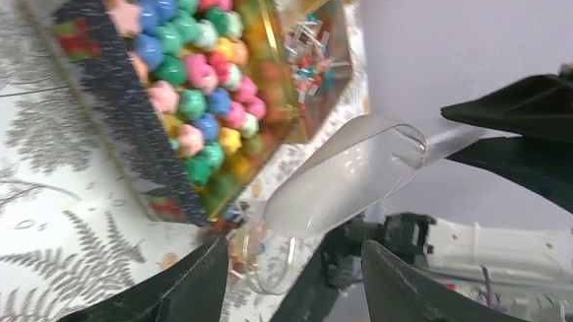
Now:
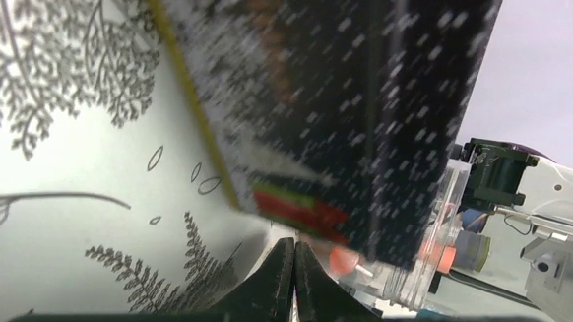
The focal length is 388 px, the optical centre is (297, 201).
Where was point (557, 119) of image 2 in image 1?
[478, 197]
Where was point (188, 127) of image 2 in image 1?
[105, 177]
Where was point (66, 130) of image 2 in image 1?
[59, 170]
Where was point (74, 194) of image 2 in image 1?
[60, 190]
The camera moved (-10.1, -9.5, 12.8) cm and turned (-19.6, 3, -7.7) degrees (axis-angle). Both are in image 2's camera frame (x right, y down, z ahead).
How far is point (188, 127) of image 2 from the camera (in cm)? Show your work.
Match in image 1: (105, 177)
Lens distortion: small
Corrected for the turn = (105, 177) rotated by (19.6, -3, 7.7) degrees = (73, 1)
Parallax in y = 1 - 127 = -126 px
Pixels from centre = 1 - 201 = -200 px
Depth = (focal length × move down - pixels from centre × move ahead) / parallax = (388 × (-9.5) - (-200) × 12.8) / (-126) = (-3686 - (-2560)) / (-126) = -1126 / (-126) = 8.9 cm
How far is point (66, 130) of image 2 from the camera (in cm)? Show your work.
Match in image 1: (59, 170)
Lens distortion: small
Corrected for the turn = (59, 170) rotated by (19.6, -3, 7.7) degrees = (18, -17)
Parallax in y = -17 - 130 = -147 px
Pixels from centre = -17 - 201 = -218 px
Depth = (focal length × move down - pixels from centre × move ahead) / parallax = (388 × (-9.5) - (-218) × 12.8) / (-147) = (-3686 - (-2790.4)) / (-147) = -895.6 / (-147) = 6.1 cm
